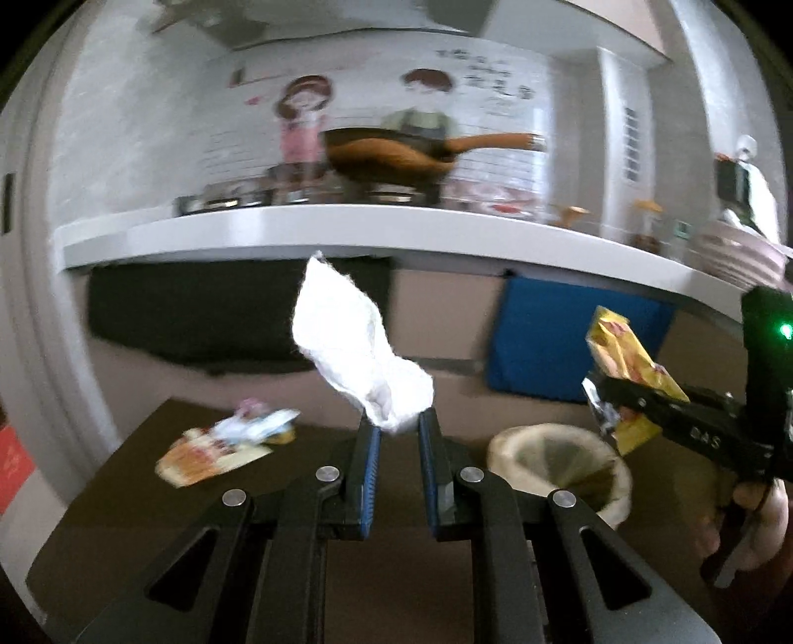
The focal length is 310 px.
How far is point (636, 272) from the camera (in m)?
0.35
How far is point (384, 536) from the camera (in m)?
0.31
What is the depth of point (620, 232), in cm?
69.3
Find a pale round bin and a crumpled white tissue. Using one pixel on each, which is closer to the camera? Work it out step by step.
Pale round bin: at (560, 471), depth ≈ 44.1 cm
Crumpled white tissue: at (357, 347), depth ≈ 11.5 cm
Depths: 11.5 < 44.1
Closer: crumpled white tissue
